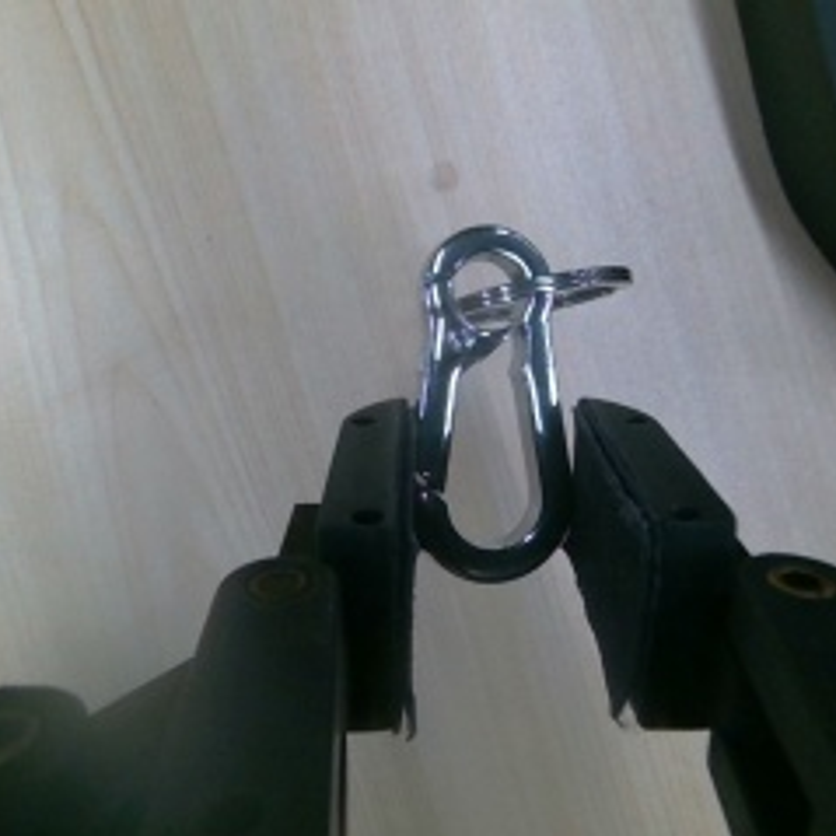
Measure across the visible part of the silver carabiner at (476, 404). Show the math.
Actual span ≈ 1.9 cm
Endpoints: (418, 407), (558, 400)
Apparent span = √((558 − 418)² + (407 − 400)²) = 140 px
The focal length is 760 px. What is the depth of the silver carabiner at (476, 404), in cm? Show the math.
Distance from the camera = focal length × actual span / apparent span = 760 × 1.9 / 140 = 10.3 cm
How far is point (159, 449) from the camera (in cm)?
16.8
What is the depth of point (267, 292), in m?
0.164
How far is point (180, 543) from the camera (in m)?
0.170
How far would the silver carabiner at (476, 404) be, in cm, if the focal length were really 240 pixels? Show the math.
Distance from the camera = focal length × actual span / apparent span = 240 × 1.9 / 140 = 3.3 cm
